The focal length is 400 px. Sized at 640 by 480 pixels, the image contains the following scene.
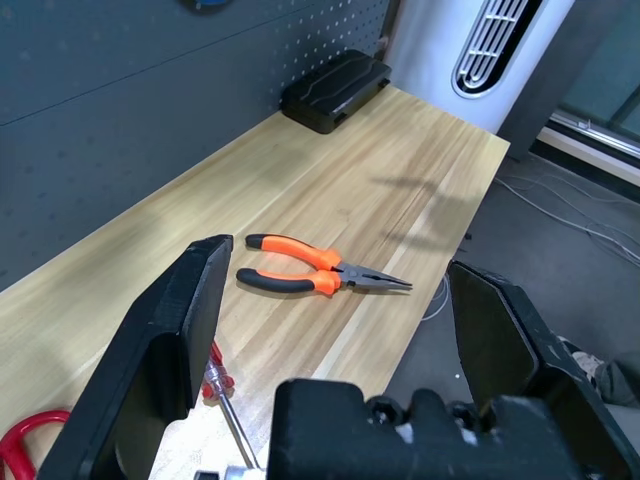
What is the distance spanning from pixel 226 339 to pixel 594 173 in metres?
1.807

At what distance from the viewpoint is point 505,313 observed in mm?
97

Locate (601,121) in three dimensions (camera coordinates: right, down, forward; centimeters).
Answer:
(119.4, -51.0, 163.4)

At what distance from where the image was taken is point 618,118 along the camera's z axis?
5.236 feet

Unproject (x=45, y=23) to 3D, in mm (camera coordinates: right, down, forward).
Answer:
(-166, -136, 245)

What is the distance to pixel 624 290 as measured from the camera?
126.9cm

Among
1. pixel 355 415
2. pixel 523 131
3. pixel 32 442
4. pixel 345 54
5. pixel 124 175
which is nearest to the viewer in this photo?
pixel 355 415

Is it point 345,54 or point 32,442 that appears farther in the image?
point 345,54

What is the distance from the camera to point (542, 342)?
8.7 cm

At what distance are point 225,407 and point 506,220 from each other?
141.4 cm

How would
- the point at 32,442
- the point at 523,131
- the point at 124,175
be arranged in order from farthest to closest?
1. the point at 523,131
2. the point at 124,175
3. the point at 32,442

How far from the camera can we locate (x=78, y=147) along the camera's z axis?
300 millimetres

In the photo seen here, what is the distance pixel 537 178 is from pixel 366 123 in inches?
52.76

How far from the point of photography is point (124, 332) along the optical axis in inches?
3.06

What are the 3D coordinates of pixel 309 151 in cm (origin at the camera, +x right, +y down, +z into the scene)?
(-0.8, -12.0, 51.9)

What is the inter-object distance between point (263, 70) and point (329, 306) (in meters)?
0.287

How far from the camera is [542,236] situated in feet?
4.640

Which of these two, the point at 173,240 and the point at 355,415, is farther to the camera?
the point at 173,240

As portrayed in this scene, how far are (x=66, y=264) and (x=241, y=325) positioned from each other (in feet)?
0.542

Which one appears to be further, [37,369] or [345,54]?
[345,54]

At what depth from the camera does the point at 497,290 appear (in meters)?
0.103

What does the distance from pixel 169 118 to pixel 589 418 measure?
0.379 m

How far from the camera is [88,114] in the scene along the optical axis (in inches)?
11.61
